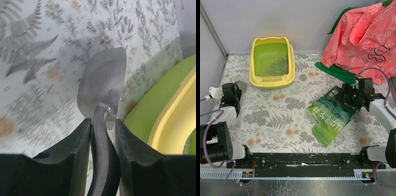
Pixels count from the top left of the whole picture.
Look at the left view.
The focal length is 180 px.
gripper approach offset of the metal scoop at (x=103, y=79):
0.03 m
